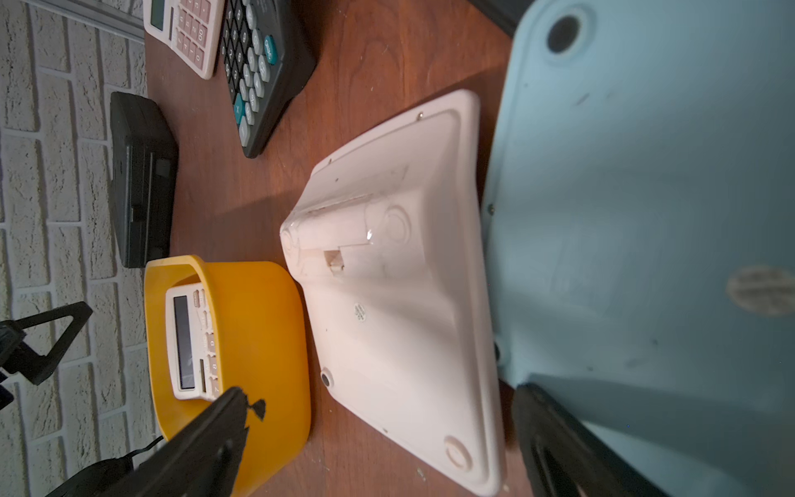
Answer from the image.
Q: Which of right or left would make the claim 'the white calculator seen at (183,23) isn't on the gripper's ___' a lie, judging by the camera view?
A: left
Q: Of the statements the black calculator seen at (269,61) is nearer or the white calculator seen at (183,23) is nearer, regarding closeness to the lens, which one is an error?
A: the white calculator is nearer
Q: Where, left or right, would the black calculator seen at (269,61) be in a top-bottom flipped copy of the picture?
A: left
